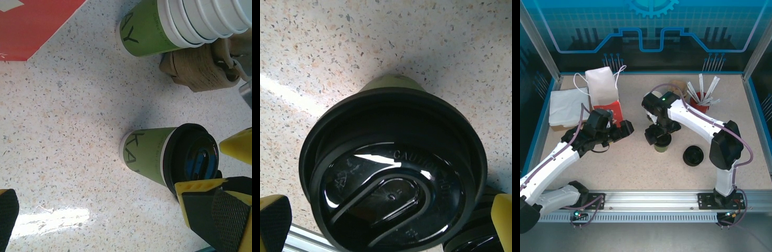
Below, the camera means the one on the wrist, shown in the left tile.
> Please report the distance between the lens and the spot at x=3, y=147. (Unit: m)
Roughly 0.216 meters
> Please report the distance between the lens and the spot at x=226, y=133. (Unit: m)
Roughly 0.526 meters
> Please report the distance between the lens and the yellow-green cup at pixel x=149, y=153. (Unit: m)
Roughly 0.254 meters
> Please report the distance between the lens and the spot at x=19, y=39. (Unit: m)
Roughly 0.158 meters
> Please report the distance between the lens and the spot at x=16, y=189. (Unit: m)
Roughly 0.225 meters
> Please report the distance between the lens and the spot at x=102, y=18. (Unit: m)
Roughly 0.292 meters
